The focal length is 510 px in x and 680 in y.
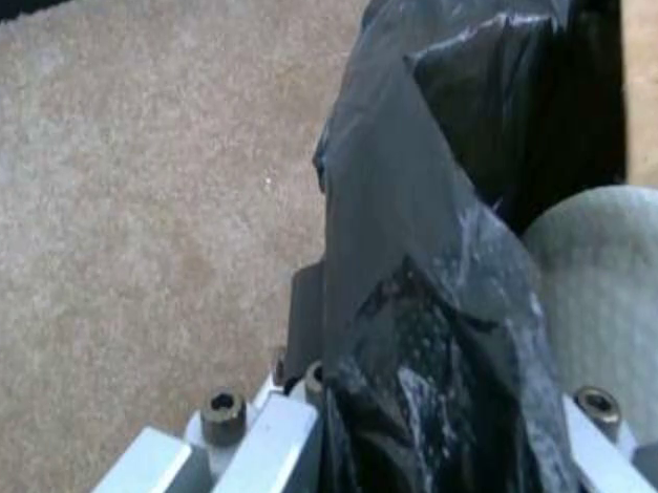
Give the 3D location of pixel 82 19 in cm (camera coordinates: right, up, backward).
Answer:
(-28.8, 19.8, -59.0)

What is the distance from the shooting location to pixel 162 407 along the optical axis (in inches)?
16.46

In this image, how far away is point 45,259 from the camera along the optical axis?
455 mm

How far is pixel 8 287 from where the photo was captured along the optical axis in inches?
17.21

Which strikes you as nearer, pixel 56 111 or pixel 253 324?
pixel 253 324

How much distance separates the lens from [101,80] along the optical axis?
1.827 feet

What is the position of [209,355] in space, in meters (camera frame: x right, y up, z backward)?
(-0.106, -0.072, -0.445)

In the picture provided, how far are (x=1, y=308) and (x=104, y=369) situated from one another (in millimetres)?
99

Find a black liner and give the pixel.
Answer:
[464, 91]

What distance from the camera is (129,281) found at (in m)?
0.46

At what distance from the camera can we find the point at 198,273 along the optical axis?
47.8cm

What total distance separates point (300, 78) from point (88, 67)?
238mm

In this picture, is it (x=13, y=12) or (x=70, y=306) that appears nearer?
(x=70, y=306)

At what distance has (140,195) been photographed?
503mm

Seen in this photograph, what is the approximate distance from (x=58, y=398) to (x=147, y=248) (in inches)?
4.96

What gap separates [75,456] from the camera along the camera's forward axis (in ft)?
1.27

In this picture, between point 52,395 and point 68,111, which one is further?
point 68,111

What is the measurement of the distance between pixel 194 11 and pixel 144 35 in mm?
69
